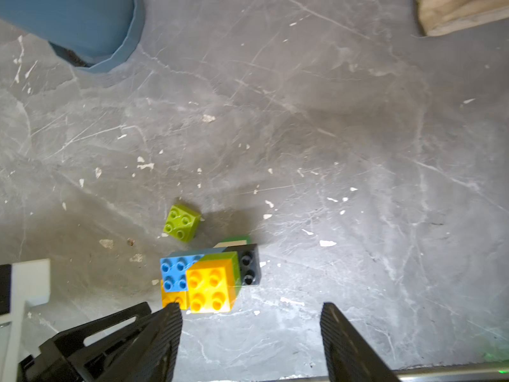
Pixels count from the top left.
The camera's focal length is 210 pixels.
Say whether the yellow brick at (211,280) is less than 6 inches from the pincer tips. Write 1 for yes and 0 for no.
1
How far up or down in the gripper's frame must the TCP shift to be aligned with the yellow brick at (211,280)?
down 1.5 inches
